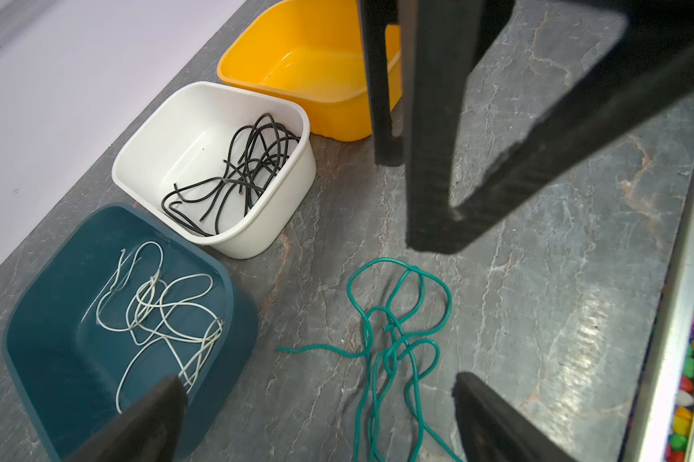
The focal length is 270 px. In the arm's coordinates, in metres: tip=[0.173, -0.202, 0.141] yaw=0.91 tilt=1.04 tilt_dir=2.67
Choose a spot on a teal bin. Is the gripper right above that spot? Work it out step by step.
Teal bin: pixel (68, 358)
Where the gripper would land: (365, 404)
Error right in the picture ≈ -0.300 m
Error up in the picture ≈ 0.043 m
Picture right, in the arm's axes = (cos(yaw), sin(yaw)) = (cos(0.91), sin(0.91)) = (0.614, 0.790)
Picture up, in the arm's axes = (-sin(yaw), cos(yaw)) = (-0.790, 0.614)
Move = error right × picture right + error up × picture up = -0.300 × (0.614, 0.790) + 0.043 × (-0.790, 0.614) = (-0.218, -0.211) m
New position = tip + move = (0.173, -0.202) + (-0.218, -0.211) = (-0.045, -0.413) m
Length of the move = √((-0.218)² + (-0.211)²) = 0.303 m
Lined up (within 0.02 m)? 0.303 ≥ 0.02, so no
